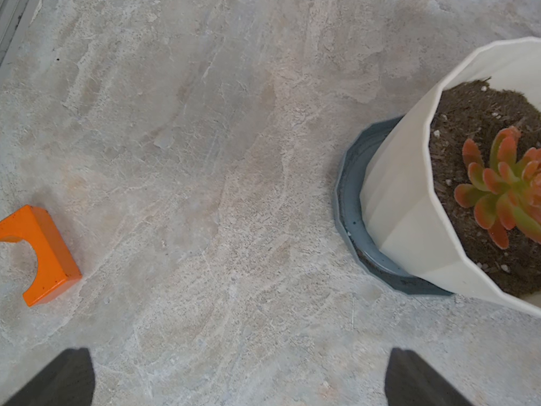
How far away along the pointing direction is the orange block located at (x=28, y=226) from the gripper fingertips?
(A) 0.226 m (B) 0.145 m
(B)
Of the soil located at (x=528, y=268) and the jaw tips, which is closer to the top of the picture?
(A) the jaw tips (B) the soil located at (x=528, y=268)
(B)
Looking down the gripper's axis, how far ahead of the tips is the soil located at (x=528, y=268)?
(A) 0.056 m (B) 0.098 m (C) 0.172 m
(B)
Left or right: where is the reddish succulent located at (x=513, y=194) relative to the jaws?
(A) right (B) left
(A)
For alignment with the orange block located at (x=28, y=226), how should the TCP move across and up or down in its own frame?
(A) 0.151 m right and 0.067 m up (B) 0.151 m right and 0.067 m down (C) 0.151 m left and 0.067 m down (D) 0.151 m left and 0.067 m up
(C)
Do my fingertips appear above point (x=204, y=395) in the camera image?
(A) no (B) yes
(B)
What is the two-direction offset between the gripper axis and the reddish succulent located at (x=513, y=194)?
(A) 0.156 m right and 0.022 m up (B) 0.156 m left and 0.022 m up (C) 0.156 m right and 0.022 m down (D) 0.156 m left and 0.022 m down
(C)
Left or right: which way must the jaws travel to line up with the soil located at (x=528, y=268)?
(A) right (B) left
(A)
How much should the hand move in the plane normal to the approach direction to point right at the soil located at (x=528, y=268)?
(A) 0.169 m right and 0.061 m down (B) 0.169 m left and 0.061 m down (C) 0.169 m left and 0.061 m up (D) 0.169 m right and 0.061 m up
(A)
